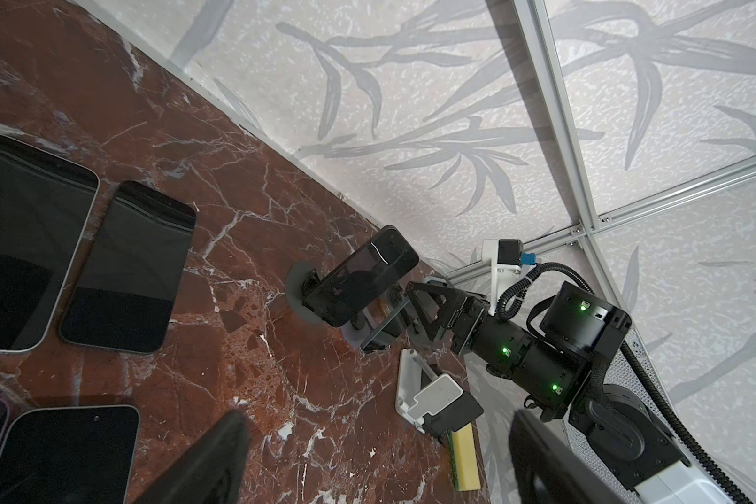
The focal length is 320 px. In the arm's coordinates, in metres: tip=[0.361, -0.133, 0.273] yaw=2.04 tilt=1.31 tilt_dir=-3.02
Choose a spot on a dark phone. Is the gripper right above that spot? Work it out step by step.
Dark phone: pixel (63, 467)
Spot straight below the gripper: (73, 483)
Gap right in the image ~ -0.009 m
Gap up in the image ~ 0.008 m
Image right, in the arm's axes = (cos(yaw), sin(yaw)) = (cos(2.04), sin(2.04)) = (-0.452, 0.892)
Image up, in the arm's axes = (-sin(yaw), cos(yaw)) = (-0.892, -0.452)
Move = gap right * image right + gap up * image up = -0.009 * (-0.452, 0.892) + 0.008 * (-0.892, -0.452) = (-0.003, -0.012) m
Target = tip + move = (0.361, -0.133) + (-0.003, -0.012) = (0.358, -0.145) m
Length of the move = sqrt((-0.003)**2 + (-0.012)**2) = 0.012 m
Lined up (within 0.02 m)? 0.012 < 0.02, so yes
